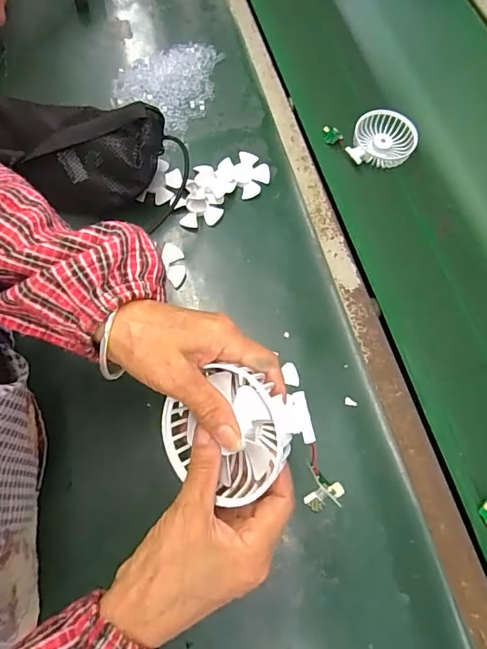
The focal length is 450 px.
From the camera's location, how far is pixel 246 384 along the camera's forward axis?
0.994ft

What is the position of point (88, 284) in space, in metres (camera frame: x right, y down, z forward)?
(-0.094, -0.028, 0.279)

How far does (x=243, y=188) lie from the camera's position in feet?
1.973

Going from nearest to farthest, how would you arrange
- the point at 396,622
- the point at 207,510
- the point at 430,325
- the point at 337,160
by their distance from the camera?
the point at 207,510, the point at 396,622, the point at 430,325, the point at 337,160

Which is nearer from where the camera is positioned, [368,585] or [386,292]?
[368,585]

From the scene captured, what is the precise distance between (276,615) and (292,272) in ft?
1.169

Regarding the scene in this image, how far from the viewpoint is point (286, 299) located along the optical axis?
56.6 centimetres

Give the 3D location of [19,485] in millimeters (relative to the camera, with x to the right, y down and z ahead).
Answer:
(-187, 130, 411)

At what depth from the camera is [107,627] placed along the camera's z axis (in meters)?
0.263

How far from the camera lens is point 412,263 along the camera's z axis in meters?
0.582

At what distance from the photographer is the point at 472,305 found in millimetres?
566

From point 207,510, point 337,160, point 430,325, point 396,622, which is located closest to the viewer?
point 207,510

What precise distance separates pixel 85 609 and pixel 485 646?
0.404 meters

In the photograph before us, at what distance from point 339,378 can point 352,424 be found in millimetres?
52

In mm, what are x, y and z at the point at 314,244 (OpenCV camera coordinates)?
(92, -110, 572)

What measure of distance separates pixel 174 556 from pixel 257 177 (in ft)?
1.546

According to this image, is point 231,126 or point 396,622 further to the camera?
point 231,126

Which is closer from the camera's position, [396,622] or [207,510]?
[207,510]

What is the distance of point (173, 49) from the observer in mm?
649

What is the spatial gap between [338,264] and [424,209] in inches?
5.77

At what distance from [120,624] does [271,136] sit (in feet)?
1.868

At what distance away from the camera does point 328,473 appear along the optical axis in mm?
523

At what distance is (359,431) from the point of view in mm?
528
